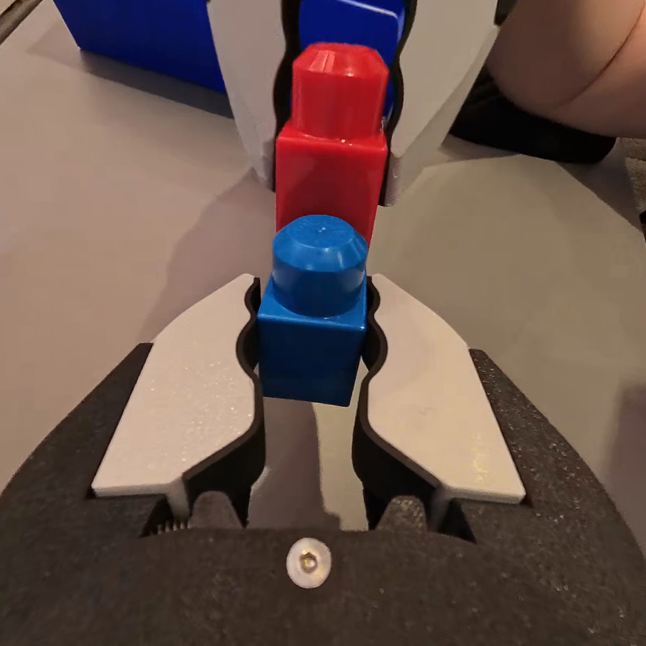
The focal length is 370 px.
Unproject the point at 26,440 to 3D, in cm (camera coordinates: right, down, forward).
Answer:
(-15.9, 6.2, 19.9)

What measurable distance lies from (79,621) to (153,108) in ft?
1.16

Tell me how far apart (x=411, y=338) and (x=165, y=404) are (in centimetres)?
6.1

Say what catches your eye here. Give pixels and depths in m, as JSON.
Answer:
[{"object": "red block", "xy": [330, 166], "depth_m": 0.105}, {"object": "grey table", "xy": [62, 242], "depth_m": 0.243}, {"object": "blue block", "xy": [310, 343], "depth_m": 0.109}, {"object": "blue bin", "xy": [138, 3], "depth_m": 0.257}]

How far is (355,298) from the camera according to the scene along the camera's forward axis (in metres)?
0.11

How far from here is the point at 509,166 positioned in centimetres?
33.3

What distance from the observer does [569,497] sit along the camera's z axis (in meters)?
0.07

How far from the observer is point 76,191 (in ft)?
0.85

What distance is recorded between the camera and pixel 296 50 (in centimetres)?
10.9

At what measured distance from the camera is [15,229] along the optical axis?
0.792 feet

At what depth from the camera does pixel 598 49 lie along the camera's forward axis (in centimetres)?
27.3

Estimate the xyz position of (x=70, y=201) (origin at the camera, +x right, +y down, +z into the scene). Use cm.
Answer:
(-18.0, -8.8, 25.6)

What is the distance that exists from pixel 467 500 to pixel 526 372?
22.5cm

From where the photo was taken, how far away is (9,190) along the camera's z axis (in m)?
0.25

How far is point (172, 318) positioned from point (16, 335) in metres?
0.09
